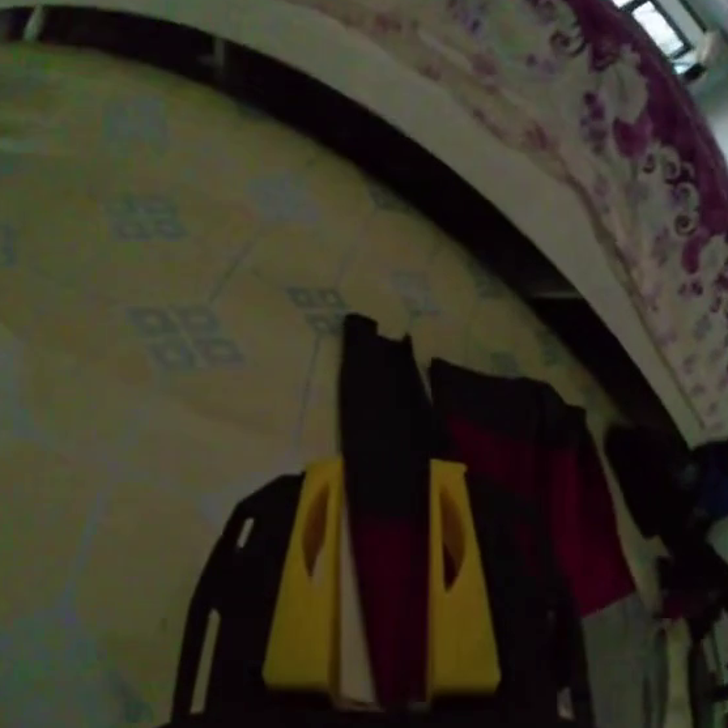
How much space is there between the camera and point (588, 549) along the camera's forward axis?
512 millimetres

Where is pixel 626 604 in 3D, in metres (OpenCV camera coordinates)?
(0.514, 0.433, 0.491)

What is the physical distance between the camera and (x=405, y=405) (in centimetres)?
46.5

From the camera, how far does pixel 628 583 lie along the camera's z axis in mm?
525

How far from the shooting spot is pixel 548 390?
684 millimetres

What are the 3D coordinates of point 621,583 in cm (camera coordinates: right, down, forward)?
(50.1, 39.3, 51.2)

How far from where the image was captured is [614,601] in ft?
1.55

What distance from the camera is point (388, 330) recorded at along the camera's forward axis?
1.782 feet

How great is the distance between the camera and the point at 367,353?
480mm

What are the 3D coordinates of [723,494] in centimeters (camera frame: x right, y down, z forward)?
(126.6, 36.2, 85.3)

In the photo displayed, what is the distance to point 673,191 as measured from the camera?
55.5cm

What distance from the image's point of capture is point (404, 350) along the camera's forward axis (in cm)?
52.9
